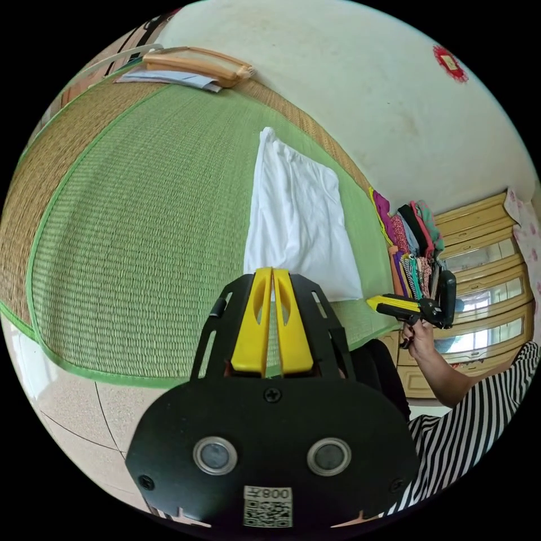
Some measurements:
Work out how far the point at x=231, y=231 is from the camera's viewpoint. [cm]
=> I'd say 22.5 centimetres.
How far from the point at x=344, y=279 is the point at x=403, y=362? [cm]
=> Best guess: 168.2 centimetres.
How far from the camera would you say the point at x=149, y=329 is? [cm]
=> The camera is 13.5 centimetres from the point at x=149, y=329.
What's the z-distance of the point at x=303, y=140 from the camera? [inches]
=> Roughly 17.6 inches from the viewpoint.
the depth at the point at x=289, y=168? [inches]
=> The camera is 13.0 inches from the point at x=289, y=168.
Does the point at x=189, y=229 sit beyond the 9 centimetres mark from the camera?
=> yes
